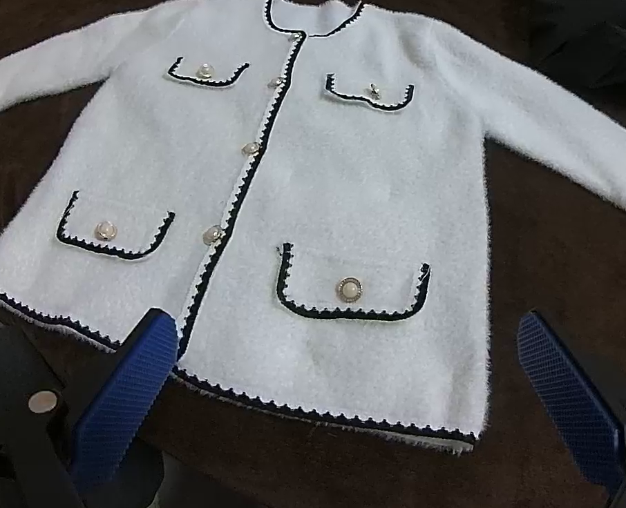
1. Along the viewing direction, how far away is point (396, 488)? No need to be exact.
Approximately 12 in
2. What depth would a depth sensor at the camera report for point (223, 219)? No need to be exact.
Approximately 16 in
3. Is distance camera to point (496, 172) smaller than 7 in? (Y/N)
N
